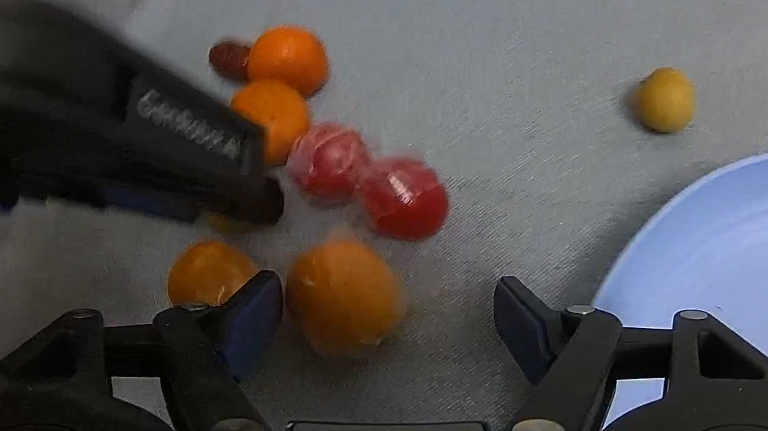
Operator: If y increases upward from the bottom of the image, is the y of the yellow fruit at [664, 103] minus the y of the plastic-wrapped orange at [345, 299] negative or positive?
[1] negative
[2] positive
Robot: [2]
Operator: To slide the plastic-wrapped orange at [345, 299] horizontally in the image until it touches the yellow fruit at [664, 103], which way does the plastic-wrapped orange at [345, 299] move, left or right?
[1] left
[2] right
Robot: [2]
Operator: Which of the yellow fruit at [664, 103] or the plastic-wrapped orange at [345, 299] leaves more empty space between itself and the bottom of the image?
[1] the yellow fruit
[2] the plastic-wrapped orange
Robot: [1]
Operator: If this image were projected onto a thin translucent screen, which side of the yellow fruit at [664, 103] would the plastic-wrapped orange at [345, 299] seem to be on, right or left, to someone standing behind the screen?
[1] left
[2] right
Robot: [2]
